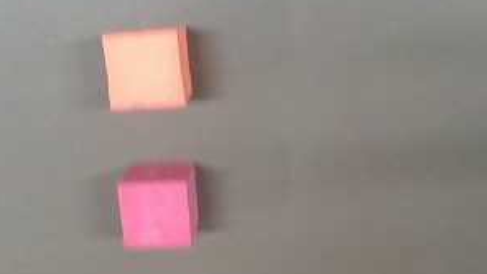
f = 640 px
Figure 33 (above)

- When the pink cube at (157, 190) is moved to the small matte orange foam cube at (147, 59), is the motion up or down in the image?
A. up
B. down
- A
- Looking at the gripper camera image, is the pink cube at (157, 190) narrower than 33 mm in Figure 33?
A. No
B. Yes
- A
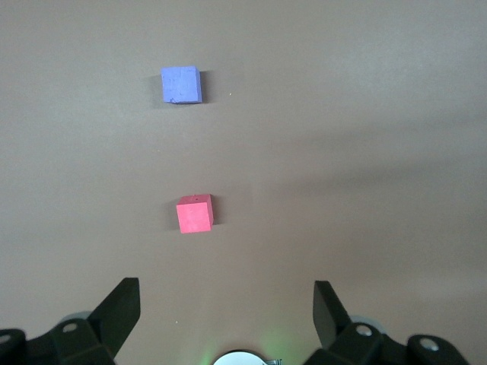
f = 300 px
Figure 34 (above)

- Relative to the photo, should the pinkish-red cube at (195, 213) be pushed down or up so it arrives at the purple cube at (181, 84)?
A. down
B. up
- B
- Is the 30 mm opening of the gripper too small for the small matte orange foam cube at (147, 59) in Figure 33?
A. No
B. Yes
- B
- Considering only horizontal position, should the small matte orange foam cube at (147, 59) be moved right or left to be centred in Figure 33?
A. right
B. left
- A
